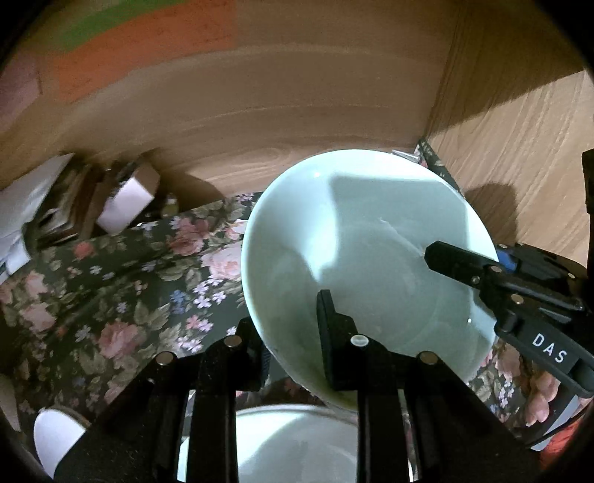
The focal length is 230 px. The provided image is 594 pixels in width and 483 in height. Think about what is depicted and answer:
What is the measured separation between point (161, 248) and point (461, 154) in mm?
433

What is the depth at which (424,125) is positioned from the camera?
1.047 ft

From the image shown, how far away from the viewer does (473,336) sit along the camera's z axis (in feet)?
0.297

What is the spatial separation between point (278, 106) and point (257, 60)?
6.6cm

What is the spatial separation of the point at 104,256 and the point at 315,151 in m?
0.297

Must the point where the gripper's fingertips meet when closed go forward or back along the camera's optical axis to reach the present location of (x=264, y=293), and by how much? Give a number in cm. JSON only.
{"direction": "back", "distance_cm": 3.4}

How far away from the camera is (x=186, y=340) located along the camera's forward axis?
0.186m

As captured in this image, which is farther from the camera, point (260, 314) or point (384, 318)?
point (384, 318)

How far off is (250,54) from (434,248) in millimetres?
244

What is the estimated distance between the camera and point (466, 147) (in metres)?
0.257

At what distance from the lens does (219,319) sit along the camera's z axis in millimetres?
203

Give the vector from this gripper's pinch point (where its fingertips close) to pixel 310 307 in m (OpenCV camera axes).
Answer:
(0.008, 0.004, -0.005)

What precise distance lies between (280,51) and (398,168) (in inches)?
7.18

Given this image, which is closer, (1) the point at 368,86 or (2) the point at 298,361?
(2) the point at 298,361

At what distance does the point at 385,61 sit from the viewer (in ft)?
0.706

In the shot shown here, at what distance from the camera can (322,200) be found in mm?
137

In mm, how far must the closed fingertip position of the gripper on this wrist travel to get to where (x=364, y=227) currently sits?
66

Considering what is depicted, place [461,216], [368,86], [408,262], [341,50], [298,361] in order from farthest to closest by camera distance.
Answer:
[368,86] > [341,50] > [408,262] > [461,216] > [298,361]

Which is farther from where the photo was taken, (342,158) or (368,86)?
(368,86)

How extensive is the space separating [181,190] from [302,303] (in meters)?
0.243

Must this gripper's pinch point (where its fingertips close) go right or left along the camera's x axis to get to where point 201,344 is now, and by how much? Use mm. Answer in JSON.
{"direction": "left", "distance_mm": 89}

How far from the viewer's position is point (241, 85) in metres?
0.202

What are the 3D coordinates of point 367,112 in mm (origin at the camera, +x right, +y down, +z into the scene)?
(102, -183, 279)

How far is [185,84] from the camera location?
0.578 ft

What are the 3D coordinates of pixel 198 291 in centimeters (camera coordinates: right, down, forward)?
(-10.2, 5.3, 21.7)

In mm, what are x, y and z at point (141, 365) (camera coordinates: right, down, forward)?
(-155, 126, 162)

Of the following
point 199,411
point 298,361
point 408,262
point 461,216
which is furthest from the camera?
point 408,262
